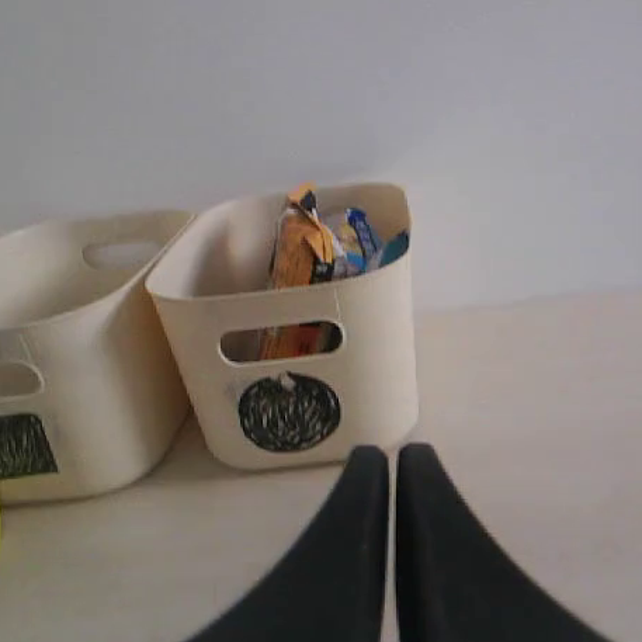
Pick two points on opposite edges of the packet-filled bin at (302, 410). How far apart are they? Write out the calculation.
Actual size ≈ 16.0 cm
Opposite edges: (171, 342), (412, 315)
Size in pixels = sqrt((412 - 171)^2 + (342 - 315)^2) = 243 px
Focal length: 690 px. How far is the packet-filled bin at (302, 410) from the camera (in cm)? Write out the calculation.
Depth = focal length * actual size / size in pixels = 690 * 16.0 / 243 = 45.4 cm
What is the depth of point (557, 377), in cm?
56.4
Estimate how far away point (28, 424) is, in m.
0.452
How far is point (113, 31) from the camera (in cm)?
58.1
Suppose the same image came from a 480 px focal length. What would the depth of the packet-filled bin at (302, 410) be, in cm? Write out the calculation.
Depth = focal length * actual size / size in pixels = 480 * 16.0 / 243 = 31.6 cm
